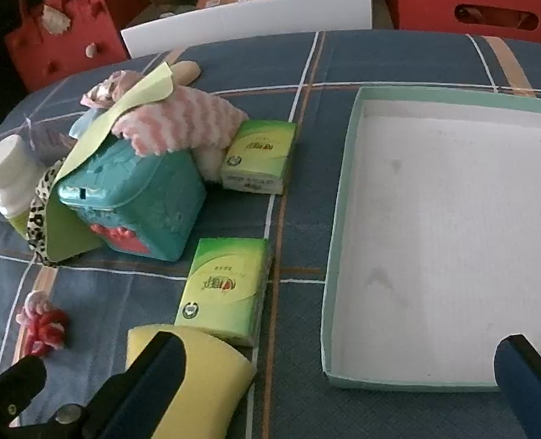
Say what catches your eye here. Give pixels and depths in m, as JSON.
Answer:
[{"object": "white tray", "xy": [511, 234], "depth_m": 0.210}, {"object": "pink fuzzy cloth", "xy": [180, 124], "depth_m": 0.221}, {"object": "yellow sponge", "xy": [191, 424], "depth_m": 0.158}, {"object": "green tissue pack", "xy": [225, 288], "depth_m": 0.213}]

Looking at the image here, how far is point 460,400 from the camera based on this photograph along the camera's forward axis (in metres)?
0.162

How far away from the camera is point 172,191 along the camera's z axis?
0.794 ft

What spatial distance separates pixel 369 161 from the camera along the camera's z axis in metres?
0.276

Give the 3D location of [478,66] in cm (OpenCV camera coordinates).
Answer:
(22.3, -17.5, 34.0)

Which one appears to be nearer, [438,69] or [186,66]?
[438,69]

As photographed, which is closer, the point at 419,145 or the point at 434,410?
the point at 434,410

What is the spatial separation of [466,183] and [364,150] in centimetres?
8.4

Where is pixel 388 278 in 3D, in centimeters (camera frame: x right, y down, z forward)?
(7.1, 3.6, 21.6)

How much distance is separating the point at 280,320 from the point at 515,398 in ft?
0.504

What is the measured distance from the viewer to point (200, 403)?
164mm

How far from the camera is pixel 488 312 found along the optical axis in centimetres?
18.5

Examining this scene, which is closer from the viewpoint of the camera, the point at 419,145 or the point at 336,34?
the point at 419,145

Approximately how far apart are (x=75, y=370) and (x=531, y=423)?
267 mm

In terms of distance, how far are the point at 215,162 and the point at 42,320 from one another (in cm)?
18.1

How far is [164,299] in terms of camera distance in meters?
0.245

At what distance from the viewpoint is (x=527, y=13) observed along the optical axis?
1.390 feet

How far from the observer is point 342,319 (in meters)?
0.207
